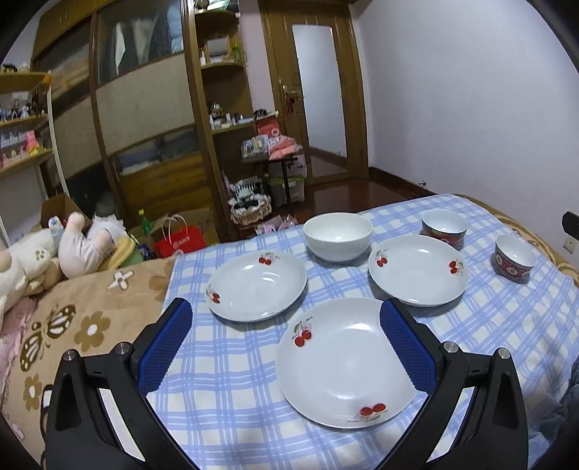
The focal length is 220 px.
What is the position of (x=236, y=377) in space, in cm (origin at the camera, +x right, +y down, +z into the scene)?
(-6.8, 18.9, 24.9)

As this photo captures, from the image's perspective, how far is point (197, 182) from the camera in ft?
4.36

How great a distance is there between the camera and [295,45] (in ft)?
4.83

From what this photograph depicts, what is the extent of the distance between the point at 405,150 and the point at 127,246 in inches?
81.69

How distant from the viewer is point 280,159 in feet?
4.40

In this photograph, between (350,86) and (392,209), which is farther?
(350,86)

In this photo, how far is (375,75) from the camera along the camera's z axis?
1.60m

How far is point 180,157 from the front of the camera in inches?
49.30

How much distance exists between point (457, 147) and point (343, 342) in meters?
1.58

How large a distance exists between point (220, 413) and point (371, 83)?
2.46 metres

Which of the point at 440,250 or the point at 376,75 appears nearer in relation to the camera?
the point at 440,250

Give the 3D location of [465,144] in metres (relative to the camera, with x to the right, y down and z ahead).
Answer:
(1.191, -0.611, 1.039)

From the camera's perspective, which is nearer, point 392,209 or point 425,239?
point 425,239

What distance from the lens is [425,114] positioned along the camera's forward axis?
1281 mm

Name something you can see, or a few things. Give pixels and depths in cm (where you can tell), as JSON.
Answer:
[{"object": "brown flowered blanket", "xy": [83, 318]}, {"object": "plain white bowl", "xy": [338, 236]}, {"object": "cluttered small table", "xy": [274, 152], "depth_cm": 119.5}, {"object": "red bag", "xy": [178, 244], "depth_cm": 94.7}]

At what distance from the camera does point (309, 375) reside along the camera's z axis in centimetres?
23.8

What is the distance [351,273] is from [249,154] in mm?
1174

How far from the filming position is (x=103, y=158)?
1009 mm
